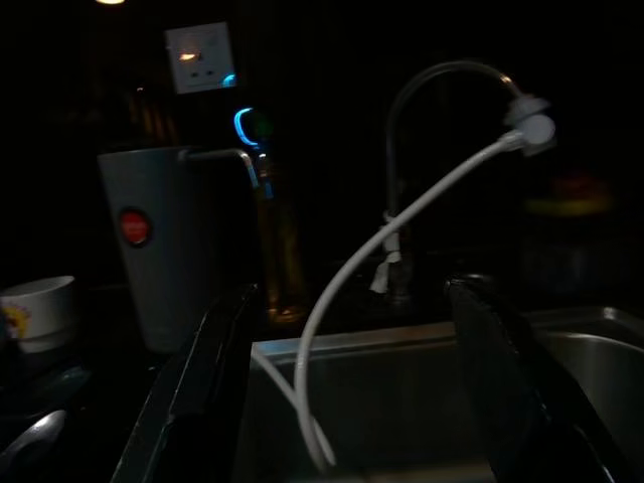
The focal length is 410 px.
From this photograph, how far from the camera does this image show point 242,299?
0.089 meters

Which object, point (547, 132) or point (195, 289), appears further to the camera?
point (195, 289)

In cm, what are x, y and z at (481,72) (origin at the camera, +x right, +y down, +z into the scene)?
(16.7, -16.8, 43.5)

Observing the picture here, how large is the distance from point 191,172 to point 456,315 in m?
0.394

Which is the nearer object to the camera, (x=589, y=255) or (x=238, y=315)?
(x=238, y=315)

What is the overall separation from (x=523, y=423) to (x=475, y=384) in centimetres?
1.8

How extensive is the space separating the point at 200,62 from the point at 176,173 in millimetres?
183

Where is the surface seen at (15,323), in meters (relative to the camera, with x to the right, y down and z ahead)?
(-0.374, 0.112, 0.495)

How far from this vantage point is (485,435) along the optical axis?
81 mm

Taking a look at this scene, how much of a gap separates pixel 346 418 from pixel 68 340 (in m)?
0.367

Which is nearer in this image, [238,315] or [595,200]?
[238,315]

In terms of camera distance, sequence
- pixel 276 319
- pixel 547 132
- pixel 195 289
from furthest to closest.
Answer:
pixel 276 319 → pixel 195 289 → pixel 547 132

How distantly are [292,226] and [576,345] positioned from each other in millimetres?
360

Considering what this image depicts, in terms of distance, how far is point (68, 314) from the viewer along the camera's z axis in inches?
20.58

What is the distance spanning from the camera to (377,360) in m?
0.489

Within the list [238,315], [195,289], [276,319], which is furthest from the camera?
[276,319]

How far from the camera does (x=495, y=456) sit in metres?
0.077

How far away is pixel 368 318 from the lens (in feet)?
1.725

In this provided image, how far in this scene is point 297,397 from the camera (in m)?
0.358

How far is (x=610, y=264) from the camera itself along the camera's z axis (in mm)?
516

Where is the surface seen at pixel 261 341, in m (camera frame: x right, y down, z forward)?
(-0.078, 0.136, 0.511)

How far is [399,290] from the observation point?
534 millimetres

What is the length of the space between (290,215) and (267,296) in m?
0.114
